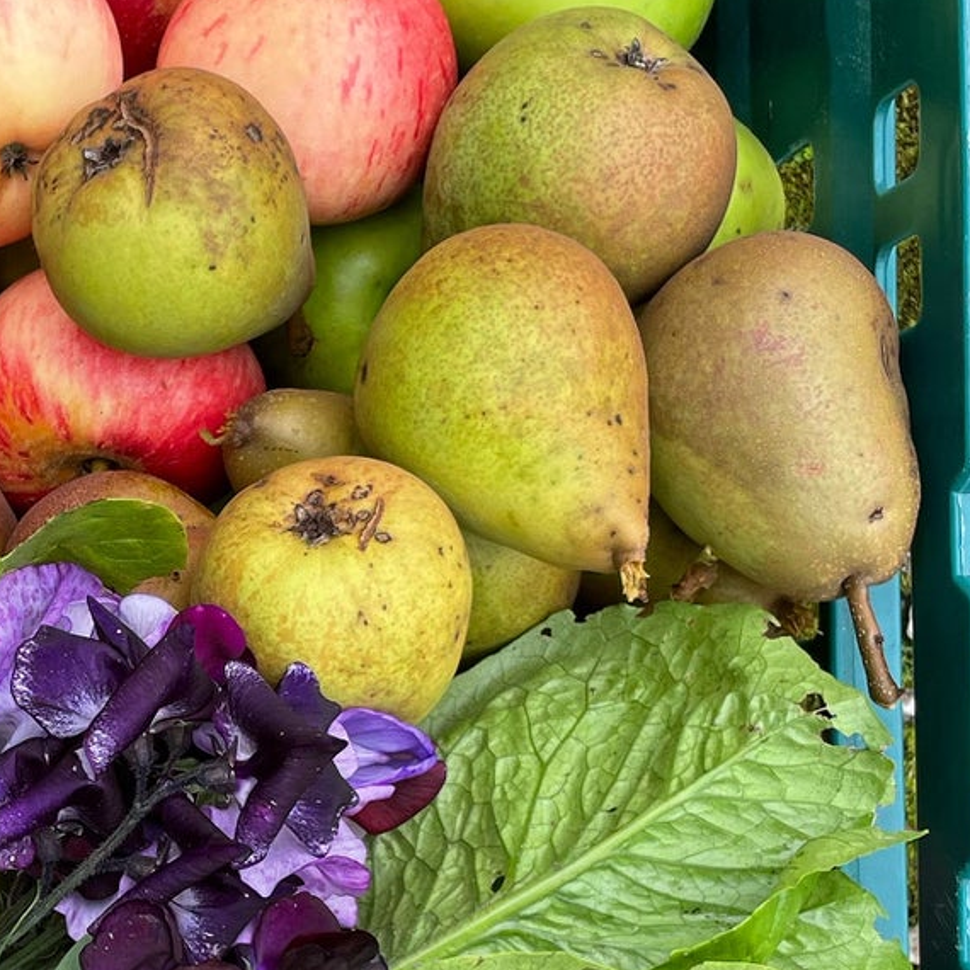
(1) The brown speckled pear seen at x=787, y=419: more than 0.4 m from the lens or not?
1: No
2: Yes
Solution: 2
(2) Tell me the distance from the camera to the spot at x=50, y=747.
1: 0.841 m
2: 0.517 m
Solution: 2
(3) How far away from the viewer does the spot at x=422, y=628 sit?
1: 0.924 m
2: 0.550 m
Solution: 2
